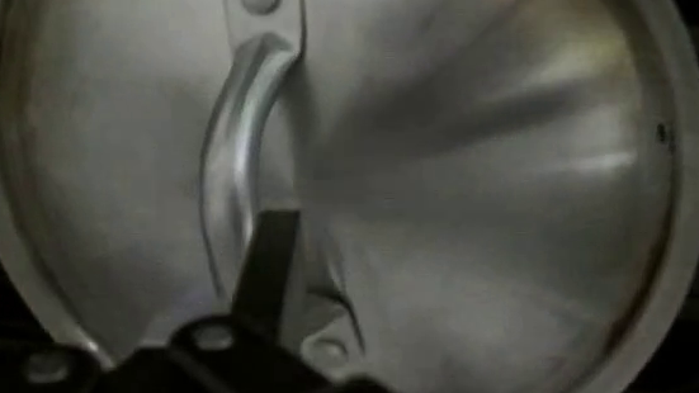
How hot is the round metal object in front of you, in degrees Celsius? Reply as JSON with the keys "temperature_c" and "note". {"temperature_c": null, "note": "The temperature can't be told from a photo."}
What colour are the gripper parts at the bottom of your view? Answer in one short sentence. The gripper parts are black.
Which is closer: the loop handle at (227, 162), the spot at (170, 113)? The closer one is the loop handle at (227, 162).
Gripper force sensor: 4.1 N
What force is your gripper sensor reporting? 4.1 N
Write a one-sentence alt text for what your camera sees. A gripper reaches toward the curved handle of a round, shiny metal lid.
